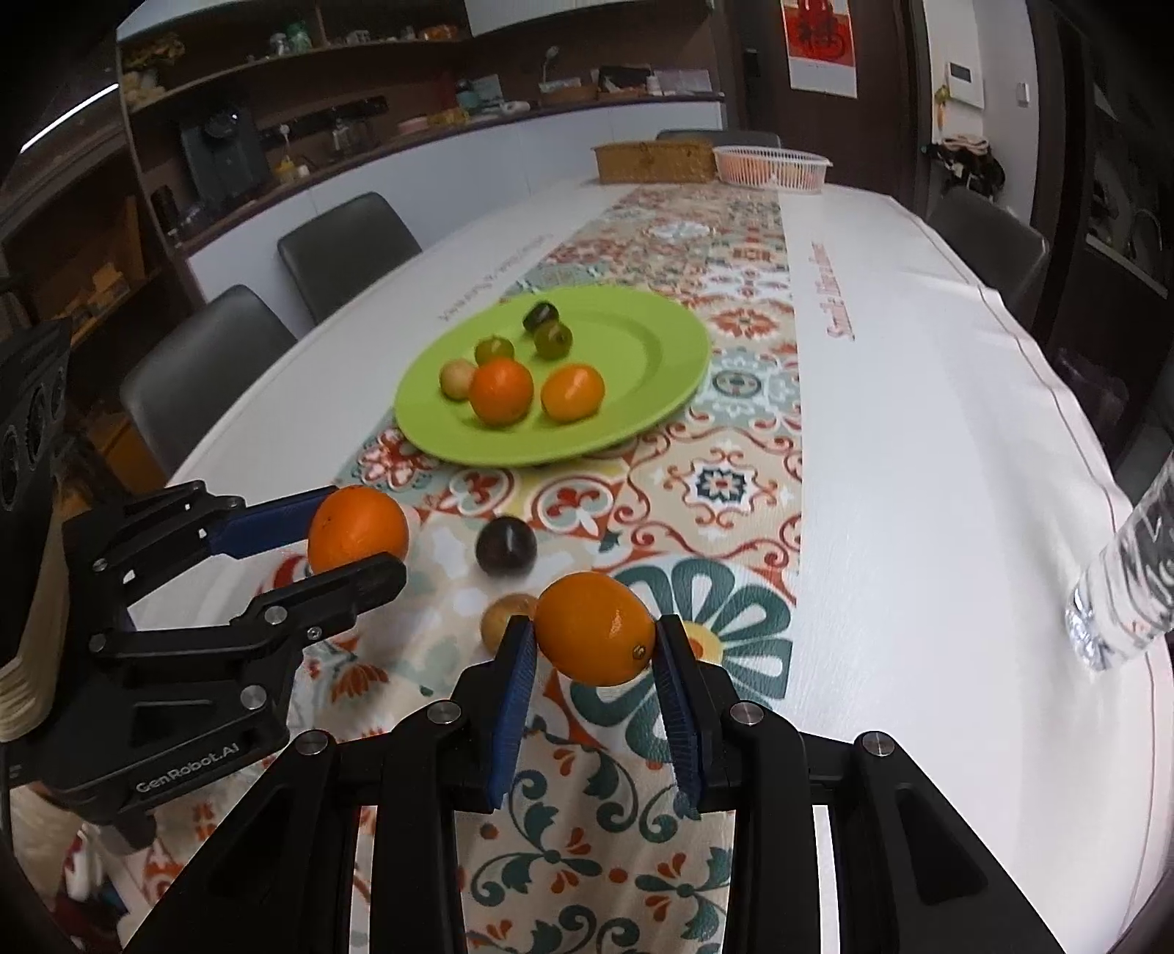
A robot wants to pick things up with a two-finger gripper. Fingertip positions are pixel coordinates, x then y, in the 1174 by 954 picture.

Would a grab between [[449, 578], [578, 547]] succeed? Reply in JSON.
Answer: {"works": true}

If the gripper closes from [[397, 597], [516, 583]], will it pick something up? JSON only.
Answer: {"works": false, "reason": "finger_hits_object"}

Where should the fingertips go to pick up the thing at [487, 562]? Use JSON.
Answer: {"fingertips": [[463, 581], [558, 533]]}

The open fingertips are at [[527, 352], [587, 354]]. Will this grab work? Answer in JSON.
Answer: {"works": true}

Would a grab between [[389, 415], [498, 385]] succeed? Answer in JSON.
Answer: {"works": true}

